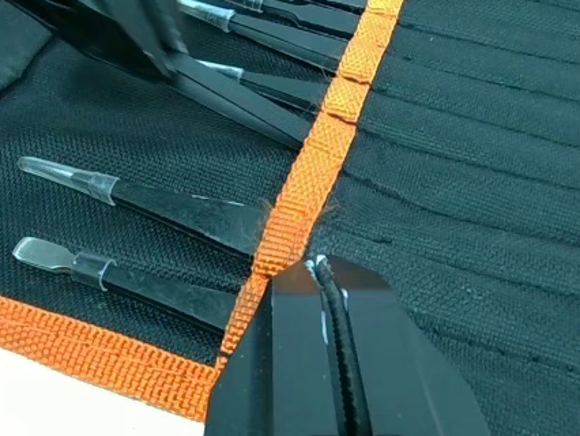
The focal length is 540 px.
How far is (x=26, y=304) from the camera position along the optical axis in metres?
0.102

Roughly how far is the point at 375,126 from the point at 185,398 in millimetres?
76

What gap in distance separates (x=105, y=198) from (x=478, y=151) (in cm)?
8.6

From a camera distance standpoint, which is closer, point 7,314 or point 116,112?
point 7,314

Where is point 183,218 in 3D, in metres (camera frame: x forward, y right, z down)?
(0.114, -0.023, 0.000)

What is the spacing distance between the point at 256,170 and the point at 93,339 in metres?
0.052

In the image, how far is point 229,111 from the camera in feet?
0.413

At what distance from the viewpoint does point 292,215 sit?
113mm

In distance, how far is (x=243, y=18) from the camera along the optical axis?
0.154 metres

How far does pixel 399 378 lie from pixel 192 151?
0.080 m

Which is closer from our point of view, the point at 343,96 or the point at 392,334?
the point at 392,334

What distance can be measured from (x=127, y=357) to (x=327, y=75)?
89 millimetres

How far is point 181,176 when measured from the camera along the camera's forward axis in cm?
12.3

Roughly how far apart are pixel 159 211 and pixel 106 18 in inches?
1.66

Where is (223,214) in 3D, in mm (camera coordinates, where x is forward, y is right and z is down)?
(114, -14, -1)

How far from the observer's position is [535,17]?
16.0 cm

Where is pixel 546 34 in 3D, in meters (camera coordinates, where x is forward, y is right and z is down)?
(0.157, 0.074, -0.053)

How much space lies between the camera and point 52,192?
0.120 metres

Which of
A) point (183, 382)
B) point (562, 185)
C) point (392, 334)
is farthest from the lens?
point (562, 185)

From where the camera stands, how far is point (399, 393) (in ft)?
0.200

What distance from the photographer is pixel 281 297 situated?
75 millimetres

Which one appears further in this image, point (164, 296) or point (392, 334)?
point (164, 296)

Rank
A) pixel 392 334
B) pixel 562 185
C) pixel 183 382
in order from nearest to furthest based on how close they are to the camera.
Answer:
pixel 392 334 < pixel 183 382 < pixel 562 185
